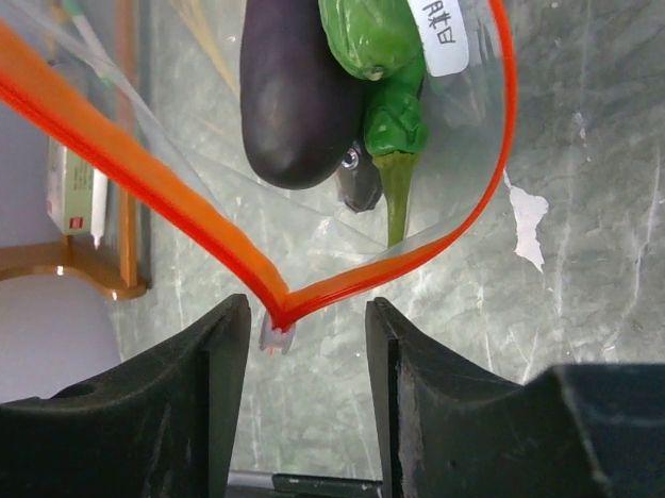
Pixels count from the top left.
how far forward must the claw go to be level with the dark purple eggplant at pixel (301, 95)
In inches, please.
~2.5 in
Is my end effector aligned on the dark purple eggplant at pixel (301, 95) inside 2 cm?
No
